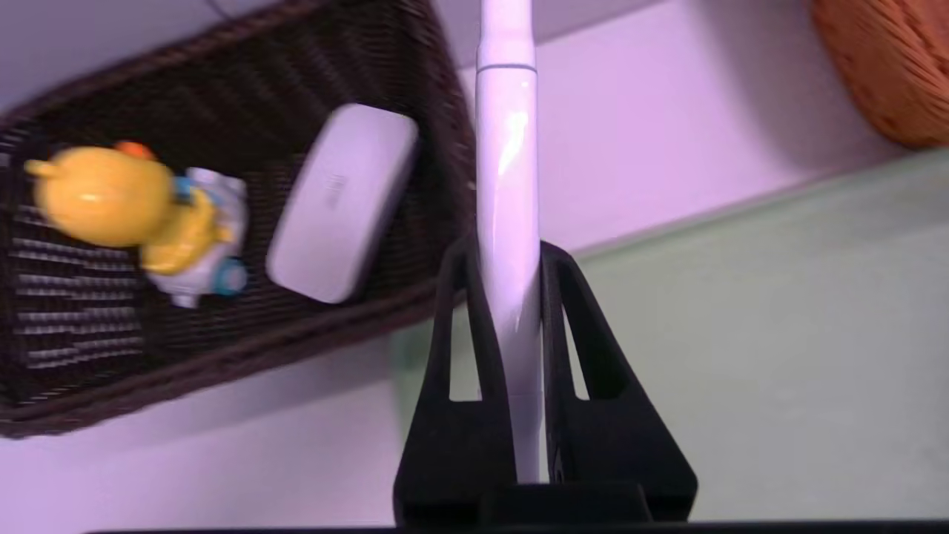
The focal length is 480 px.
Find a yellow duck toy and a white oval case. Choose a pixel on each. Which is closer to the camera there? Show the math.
Yellow duck toy: pixel (104, 196), depth ≈ 23.9 cm
White oval case: pixel (341, 200), depth ≈ 30.0 cm
Comparison: 23.9 < 30.0
Answer: yellow duck toy
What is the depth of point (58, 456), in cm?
35.3
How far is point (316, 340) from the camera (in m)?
0.223
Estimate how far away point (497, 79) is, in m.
0.115
